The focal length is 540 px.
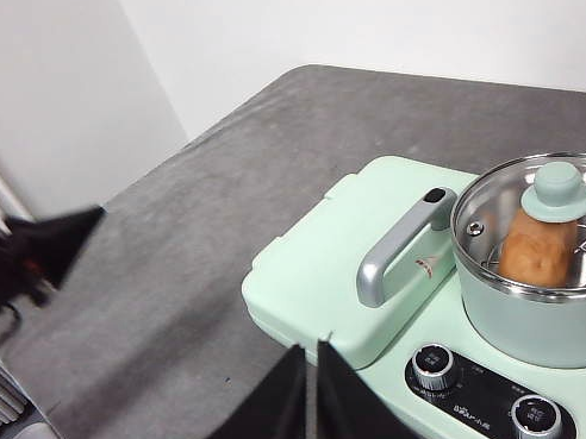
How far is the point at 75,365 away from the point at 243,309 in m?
0.218

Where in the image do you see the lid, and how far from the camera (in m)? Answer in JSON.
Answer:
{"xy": [562, 225], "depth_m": 0.398}

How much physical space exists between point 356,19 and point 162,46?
727 mm

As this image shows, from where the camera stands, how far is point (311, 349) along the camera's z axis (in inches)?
19.07

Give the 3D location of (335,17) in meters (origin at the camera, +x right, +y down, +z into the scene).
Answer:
(0.078, -0.373, 1.000)

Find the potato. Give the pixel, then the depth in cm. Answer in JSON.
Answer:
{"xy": [538, 248], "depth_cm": 39.9}

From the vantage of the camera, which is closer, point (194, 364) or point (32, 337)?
point (194, 364)

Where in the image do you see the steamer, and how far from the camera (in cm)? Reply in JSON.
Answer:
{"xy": [562, 306], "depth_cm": 36.2}

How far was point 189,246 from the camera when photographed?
77.4 centimetres

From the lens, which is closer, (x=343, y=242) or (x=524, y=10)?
(x=343, y=242)

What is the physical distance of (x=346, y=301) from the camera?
0.484 m

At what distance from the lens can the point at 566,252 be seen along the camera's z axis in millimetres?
405

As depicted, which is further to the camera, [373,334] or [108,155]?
[108,155]

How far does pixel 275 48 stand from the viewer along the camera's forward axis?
1.173 meters

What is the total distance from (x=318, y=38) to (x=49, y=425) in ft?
2.662

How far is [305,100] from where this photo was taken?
1.014m

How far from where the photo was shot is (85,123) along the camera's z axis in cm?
156.2

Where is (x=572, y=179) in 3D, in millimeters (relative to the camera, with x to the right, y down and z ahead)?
(195, -28, 373)

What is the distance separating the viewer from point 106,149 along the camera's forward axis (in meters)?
1.631

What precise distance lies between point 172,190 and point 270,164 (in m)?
0.176
